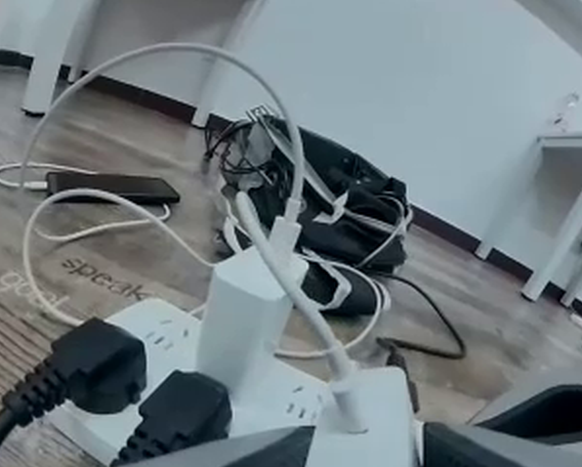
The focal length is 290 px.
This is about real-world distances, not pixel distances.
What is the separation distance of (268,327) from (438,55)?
1621mm

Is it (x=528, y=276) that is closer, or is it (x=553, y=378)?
(x=553, y=378)

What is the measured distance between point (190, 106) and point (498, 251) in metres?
1.852

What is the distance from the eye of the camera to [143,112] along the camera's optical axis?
1.372 m

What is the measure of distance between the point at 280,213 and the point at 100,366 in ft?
1.240

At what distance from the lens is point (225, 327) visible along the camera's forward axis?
0.394ft

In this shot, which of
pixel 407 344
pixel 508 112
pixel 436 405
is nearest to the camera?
pixel 436 405

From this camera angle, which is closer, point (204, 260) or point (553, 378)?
point (553, 378)

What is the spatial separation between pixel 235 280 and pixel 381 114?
4.832 ft

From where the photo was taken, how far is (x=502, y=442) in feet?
0.172

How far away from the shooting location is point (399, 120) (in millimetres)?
1371

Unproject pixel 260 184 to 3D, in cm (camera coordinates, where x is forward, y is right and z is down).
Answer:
(55.0, -5.5, -8.8)

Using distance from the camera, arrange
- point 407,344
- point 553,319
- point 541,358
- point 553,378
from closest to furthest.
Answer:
1. point 553,378
2. point 407,344
3. point 541,358
4. point 553,319

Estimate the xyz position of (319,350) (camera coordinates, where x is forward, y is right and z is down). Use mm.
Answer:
(238, 21, 99)

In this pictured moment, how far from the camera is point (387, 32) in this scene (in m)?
1.283

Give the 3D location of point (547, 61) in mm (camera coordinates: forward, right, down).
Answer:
(1113, 1260, -1000)

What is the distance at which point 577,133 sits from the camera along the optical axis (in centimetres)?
92.2

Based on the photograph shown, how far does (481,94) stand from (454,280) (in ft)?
3.729

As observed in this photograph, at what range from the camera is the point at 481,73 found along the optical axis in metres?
1.224

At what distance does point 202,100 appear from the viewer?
4.920ft

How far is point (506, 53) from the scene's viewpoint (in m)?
1.165

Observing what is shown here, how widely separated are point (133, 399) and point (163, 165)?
23.64 inches

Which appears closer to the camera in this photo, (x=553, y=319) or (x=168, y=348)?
(x=168, y=348)
